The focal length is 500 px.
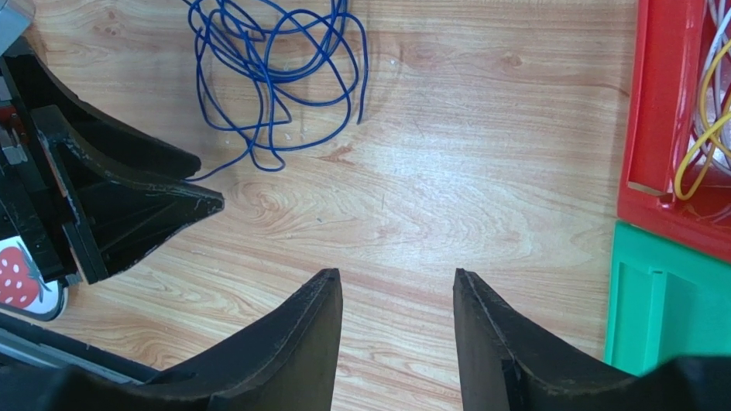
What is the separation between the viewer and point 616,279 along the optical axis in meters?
0.21

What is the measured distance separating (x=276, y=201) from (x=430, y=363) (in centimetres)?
14.2

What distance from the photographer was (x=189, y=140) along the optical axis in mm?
351

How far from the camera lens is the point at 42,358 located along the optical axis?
509 millimetres

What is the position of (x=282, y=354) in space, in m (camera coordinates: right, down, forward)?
(-0.014, 0.025, 0.084)

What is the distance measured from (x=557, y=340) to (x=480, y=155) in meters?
0.18

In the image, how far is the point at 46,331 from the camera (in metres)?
0.50

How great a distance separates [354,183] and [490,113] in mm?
91

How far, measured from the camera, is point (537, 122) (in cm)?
24.4

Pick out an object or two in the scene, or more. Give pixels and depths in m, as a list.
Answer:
- red bin (664, 84): 0.183 m

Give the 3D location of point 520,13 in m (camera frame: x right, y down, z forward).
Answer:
(0.075, -0.092, 0.236)

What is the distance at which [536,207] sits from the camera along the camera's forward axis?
0.25m

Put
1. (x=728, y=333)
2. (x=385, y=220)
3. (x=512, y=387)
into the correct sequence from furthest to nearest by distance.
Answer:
(x=385, y=220) > (x=728, y=333) > (x=512, y=387)

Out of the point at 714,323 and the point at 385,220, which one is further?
the point at 385,220

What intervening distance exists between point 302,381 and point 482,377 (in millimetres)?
32

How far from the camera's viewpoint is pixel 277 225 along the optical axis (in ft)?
1.09

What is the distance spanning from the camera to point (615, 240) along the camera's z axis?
20.8cm

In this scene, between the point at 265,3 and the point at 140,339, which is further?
the point at 140,339
